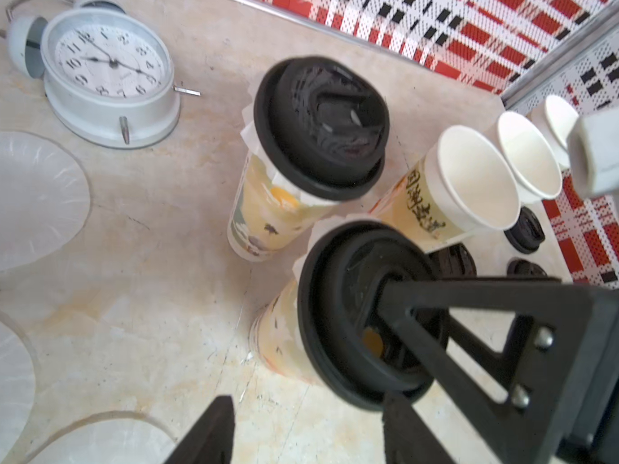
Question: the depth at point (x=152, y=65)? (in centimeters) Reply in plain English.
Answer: The depth of point (x=152, y=65) is 30.2cm.

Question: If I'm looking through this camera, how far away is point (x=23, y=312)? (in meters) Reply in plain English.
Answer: Point (x=23, y=312) appears at a camera distance of 0.227m.

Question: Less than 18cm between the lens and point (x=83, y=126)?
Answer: Nope

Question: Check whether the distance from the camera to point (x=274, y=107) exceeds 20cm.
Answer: Nope

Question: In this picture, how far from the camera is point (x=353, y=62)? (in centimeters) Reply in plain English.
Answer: The camera is separated from point (x=353, y=62) by 51.9cm.

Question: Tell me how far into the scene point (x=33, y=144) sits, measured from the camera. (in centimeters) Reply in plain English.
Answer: Point (x=33, y=144) is at a depth of 26.4cm.

